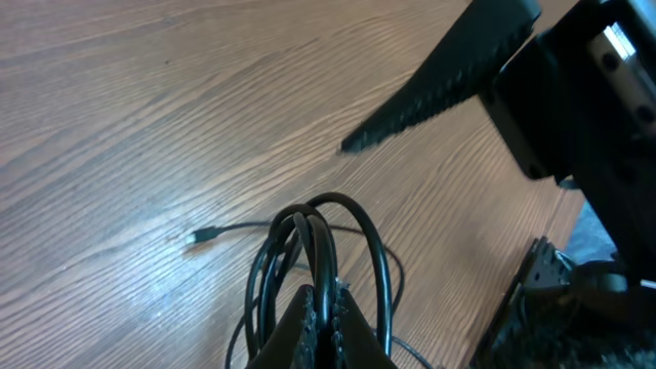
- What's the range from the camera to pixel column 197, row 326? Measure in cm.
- Looks like 30.9 cm.
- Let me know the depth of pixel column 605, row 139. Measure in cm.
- About 12.2 cm from the camera.
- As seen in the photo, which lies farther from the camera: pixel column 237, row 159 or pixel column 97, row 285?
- The more distant is pixel column 237, row 159.
